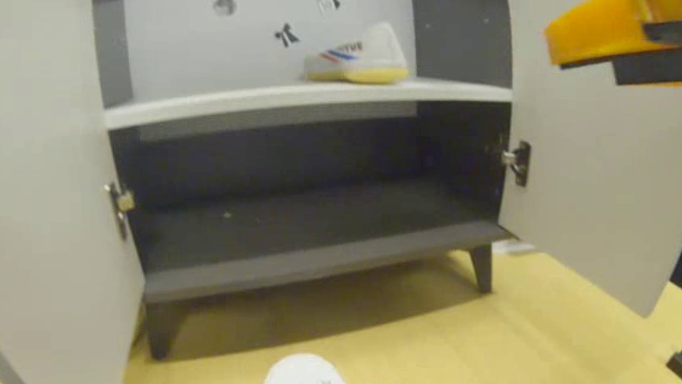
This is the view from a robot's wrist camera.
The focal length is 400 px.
From the lens, the spot at pixel (26, 41) is about 6 in away.
The spot at pixel (552, 246) appears at a camera distance of 16 in.
The distance from the camera to the spot at pixel (341, 305) is 20 in.
Of the spot at pixel (80, 246) and the spot at pixel (345, 84), the more remote from the camera is the spot at pixel (345, 84).
The spot at pixel (341, 305) and the spot at pixel (552, 246) sit about 12 in from each other.
